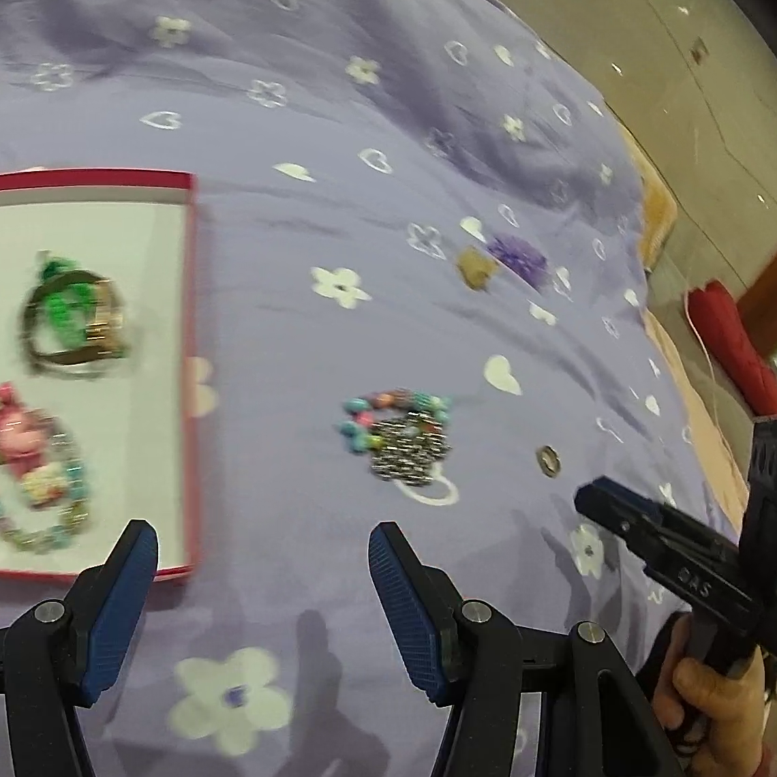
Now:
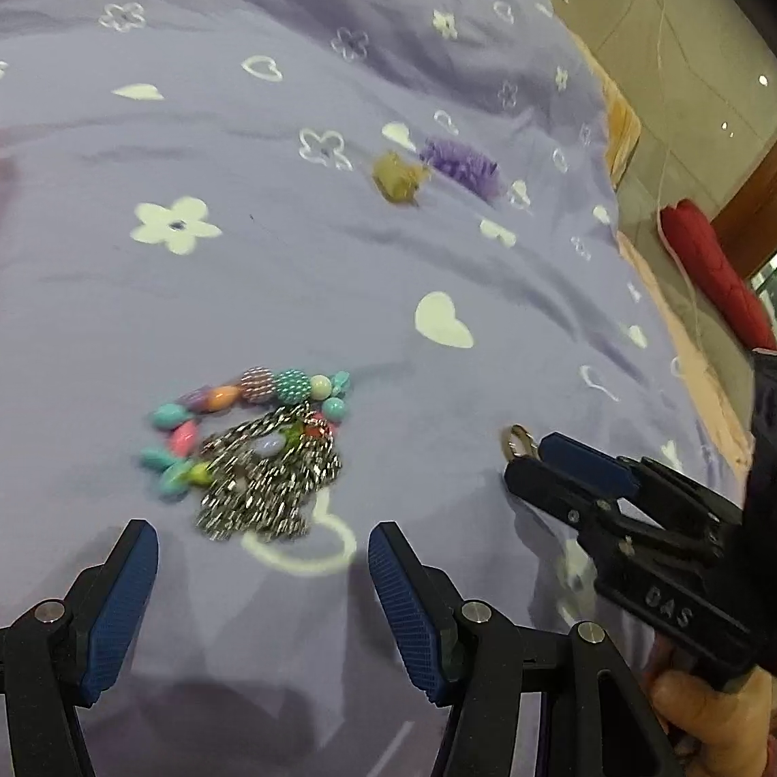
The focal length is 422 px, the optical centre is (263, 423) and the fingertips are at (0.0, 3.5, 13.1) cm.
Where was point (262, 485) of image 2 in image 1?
[407, 453]
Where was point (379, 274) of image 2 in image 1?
[464, 339]
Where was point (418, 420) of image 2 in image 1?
[486, 432]
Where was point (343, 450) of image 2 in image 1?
[447, 442]
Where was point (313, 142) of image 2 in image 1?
[418, 234]
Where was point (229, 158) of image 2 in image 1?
[366, 241]
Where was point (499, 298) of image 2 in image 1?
[541, 364]
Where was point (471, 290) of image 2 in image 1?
[523, 357]
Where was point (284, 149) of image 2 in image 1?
[400, 237]
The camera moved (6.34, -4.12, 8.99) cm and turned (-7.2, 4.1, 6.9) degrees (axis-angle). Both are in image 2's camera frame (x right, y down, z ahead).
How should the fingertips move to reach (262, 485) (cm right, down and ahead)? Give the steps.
In image 1: (407, 453)
Lens distortion: too large to triangulate
Estimated depth ≈ 13.8 cm
Right of the camera = (x - centre x) × depth / focal length = (262 - 263) × 13.8 / 422 = 0.0 cm
Down from the camera = (y - centre y) × depth / focal length = (485 - 423) × 13.8 / 422 = 2.0 cm
Offset = (right, down, depth) - fingertips = (0.0, 2.0, 13.8) - (0.0, 3.5, 13.1) = (0.0, -1.5, 0.7) cm
Is that point where the fingertips would close? maybe
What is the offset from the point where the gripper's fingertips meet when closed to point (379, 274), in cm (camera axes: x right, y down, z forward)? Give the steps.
In image 1: (464, 339)
Lens distortion: too large to triangulate
Estimated depth ≈ 20.8 cm
Right of the camera ≈ 6.2 cm
Down from the camera ≈ -7.9 cm
Offset = (right, down, depth) - fingertips = (6.2, -7.9, 20.8) - (0.0, 3.5, 13.1) = (6.2, -11.4, 7.7) cm
Is that point where the fingertips would close? no
